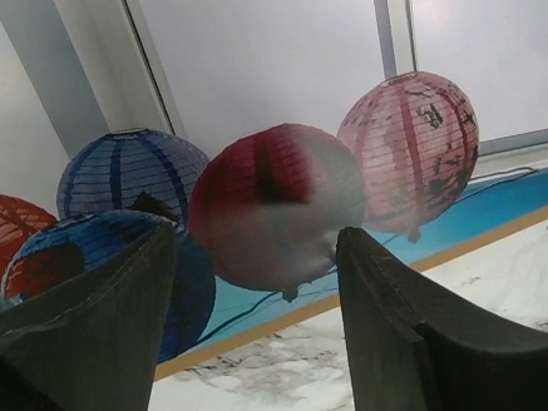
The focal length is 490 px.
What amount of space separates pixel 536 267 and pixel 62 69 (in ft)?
0.69

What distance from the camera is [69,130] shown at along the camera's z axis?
0.439 feet

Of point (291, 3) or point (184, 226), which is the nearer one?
point (291, 3)

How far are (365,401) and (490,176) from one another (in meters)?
0.11

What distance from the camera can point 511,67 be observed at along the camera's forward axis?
6.35 inches

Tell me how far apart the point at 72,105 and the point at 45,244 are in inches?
1.76

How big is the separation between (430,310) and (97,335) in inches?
2.25

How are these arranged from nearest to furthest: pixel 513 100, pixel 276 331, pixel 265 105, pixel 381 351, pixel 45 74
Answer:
pixel 381 351
pixel 45 74
pixel 265 105
pixel 513 100
pixel 276 331

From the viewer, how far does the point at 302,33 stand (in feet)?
0.45

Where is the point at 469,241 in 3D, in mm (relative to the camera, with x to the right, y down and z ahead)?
(78, 14, 195)

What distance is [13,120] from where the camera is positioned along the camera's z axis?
0.13 m

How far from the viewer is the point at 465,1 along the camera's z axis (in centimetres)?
14.6

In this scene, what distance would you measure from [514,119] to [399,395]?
0.418 feet

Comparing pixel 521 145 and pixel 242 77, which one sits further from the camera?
pixel 521 145

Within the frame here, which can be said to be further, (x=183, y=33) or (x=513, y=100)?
(x=513, y=100)

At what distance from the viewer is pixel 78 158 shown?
0.453ft

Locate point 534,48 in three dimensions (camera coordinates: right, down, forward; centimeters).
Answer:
(8.8, -5.3, 16.0)

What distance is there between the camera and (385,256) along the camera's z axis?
11.6cm

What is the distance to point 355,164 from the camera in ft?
0.54

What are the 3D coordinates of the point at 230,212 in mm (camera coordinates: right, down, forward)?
(-14, 2, 160)

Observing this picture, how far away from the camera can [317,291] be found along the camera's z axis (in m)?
0.19

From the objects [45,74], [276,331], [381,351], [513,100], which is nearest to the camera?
[381,351]

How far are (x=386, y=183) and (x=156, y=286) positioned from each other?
0.286 feet
